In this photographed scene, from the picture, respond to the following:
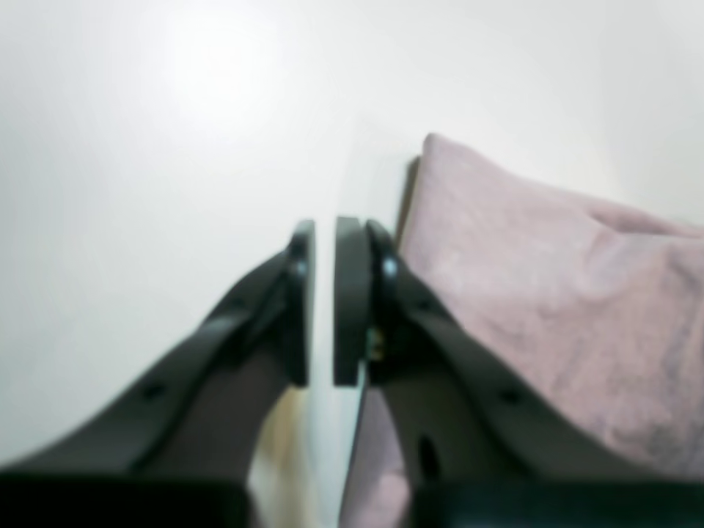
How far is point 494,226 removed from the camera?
0.23m

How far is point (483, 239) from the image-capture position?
223 mm

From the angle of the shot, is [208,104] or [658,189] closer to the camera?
[208,104]

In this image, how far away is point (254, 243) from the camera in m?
0.20

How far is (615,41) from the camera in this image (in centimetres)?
29.3

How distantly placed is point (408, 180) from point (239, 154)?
9.6 cm

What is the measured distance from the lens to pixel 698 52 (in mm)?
324

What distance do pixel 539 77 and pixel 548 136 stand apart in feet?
0.13

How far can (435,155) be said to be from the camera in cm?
22.2

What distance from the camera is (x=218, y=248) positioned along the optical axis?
0.19m

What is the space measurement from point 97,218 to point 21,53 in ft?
0.26

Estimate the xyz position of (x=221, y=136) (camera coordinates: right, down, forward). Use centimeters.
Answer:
(-6.5, -6.4, 19.7)

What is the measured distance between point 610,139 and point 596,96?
0.03 meters

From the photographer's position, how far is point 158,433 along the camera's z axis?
53mm

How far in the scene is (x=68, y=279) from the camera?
174mm

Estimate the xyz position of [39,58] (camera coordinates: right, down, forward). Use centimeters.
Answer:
(-14.0, -9.2, 17.1)

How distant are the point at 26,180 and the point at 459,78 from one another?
23.6 cm

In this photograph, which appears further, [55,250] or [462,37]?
[462,37]

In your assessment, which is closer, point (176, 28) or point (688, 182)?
point (176, 28)

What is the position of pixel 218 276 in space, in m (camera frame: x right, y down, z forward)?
(-0.066, 0.006, 0.194)
